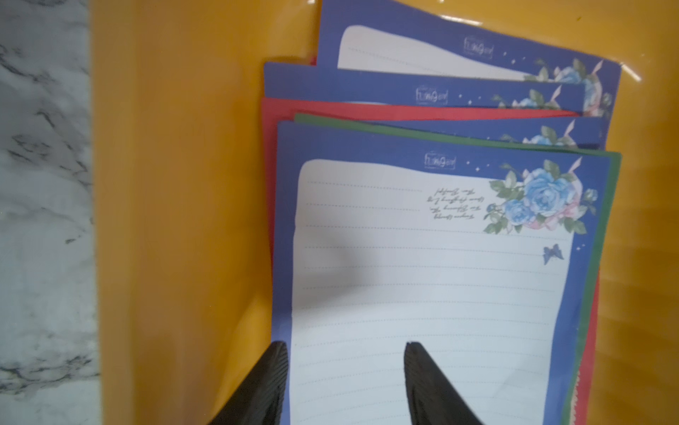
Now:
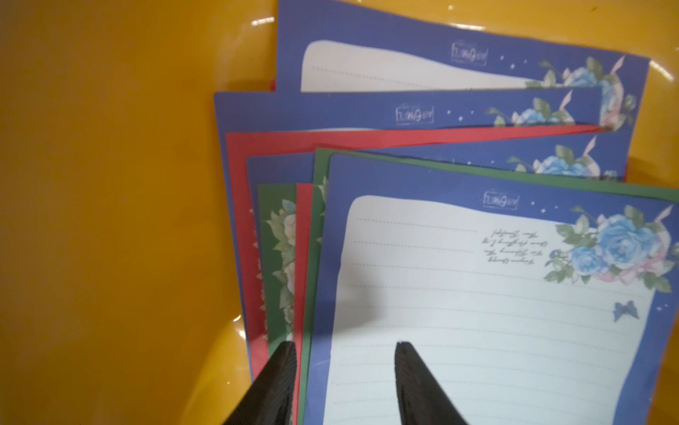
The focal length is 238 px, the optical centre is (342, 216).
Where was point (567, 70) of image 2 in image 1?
[557, 68]
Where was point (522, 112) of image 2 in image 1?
[520, 101]
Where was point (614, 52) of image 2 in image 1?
[594, 56]
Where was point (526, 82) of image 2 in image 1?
[524, 75]
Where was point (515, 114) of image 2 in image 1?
[514, 101]
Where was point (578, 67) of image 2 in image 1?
[566, 66]
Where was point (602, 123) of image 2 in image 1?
[582, 116]
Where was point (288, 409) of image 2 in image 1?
on the gripper
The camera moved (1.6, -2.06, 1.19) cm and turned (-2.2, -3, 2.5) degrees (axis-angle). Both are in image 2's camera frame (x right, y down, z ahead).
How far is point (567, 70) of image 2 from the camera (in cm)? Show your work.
In image 1: (557, 68)
Lens distortion: small, but non-square pixels can throw off triangulation
Depth by eye: about 9.7 cm
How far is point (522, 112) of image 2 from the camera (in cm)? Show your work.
In image 1: (520, 101)
Lens distortion: small, but non-square pixels can throw off triangulation
Depth by eye: about 9.7 cm
